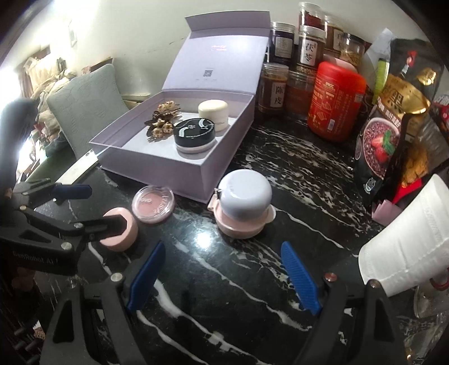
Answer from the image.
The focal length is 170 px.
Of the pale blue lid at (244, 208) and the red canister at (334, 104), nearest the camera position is the pale blue lid.
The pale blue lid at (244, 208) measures 49 mm across.
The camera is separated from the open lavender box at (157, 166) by 189 mm.
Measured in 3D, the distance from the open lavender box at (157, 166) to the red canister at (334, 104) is 308 mm.
